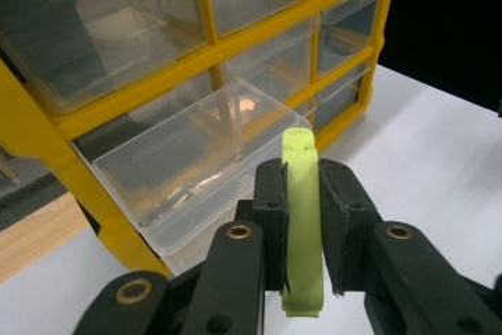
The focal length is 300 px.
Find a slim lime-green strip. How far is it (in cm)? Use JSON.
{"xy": [303, 300], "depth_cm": 8.2}
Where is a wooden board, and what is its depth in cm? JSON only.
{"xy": [39, 233], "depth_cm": 40.0}
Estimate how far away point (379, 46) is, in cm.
40.2
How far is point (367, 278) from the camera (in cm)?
7.5
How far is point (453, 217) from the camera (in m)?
0.366
